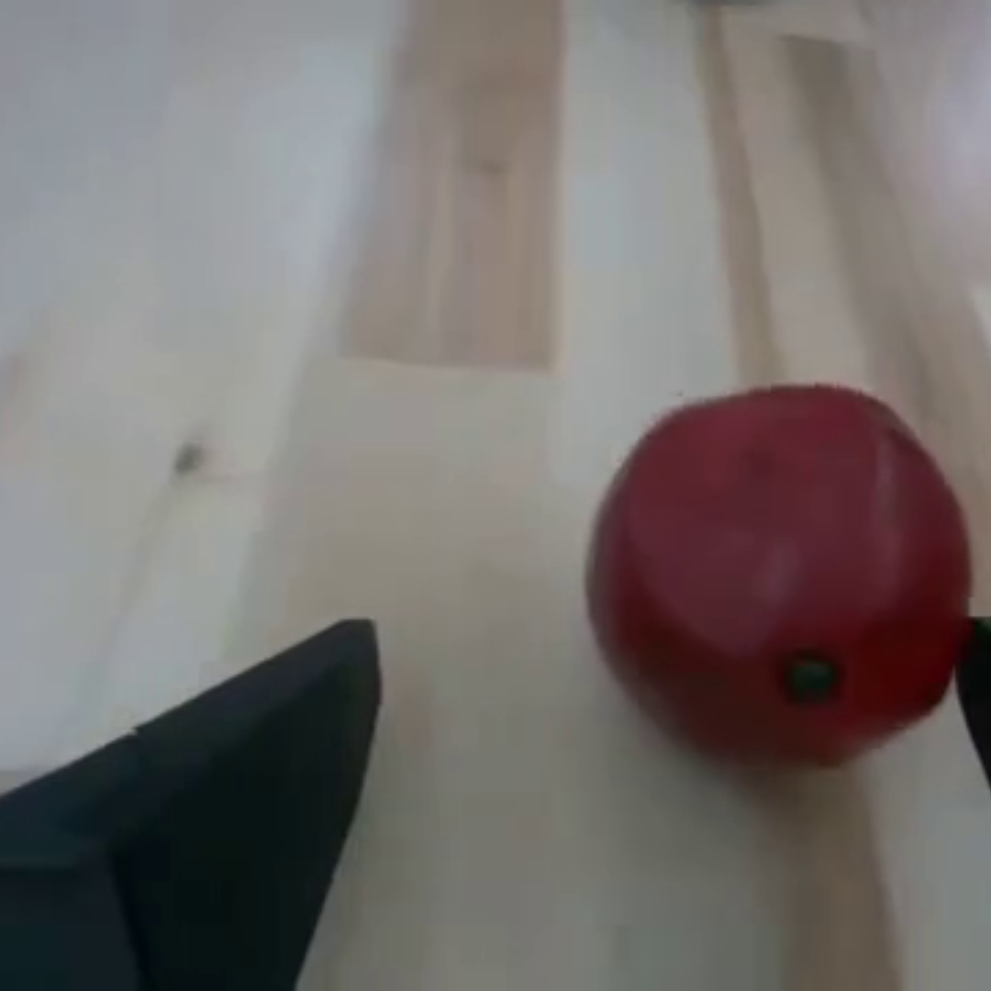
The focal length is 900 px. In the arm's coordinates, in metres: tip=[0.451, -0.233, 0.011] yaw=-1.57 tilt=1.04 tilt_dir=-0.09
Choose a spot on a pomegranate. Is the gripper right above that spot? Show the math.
Pomegranate: pixel (783, 576)
Going straight down, the gripper lands at: (682, 659)
Offset right in the image ≈ 0.007 m
Offset up in the image ≈ 0.000 m
Image right, in the arm's axes = (cos(yaw), sin(yaw)) = (cos(-1.57), sin(-1.57)) = (0.001, -1.000)
Image up, in the arm's axes = (-sin(yaw), cos(yaw)) = (1.000, 0.001)
Move = offset right × image right + offset up × image up = 0.007 × (0.001, -1.000) + 0.000 × (1.000, 0.001) = (0.000, -0.007) m
Target = tip + move = (0.451, -0.233) + (0.000, -0.007) = (0.451, -0.240) m
Distance to move = √(0.000² + (-0.007)²) = 0.007 m
Lined up (within 0.02 m)? 0.007 < 0.02, so yes
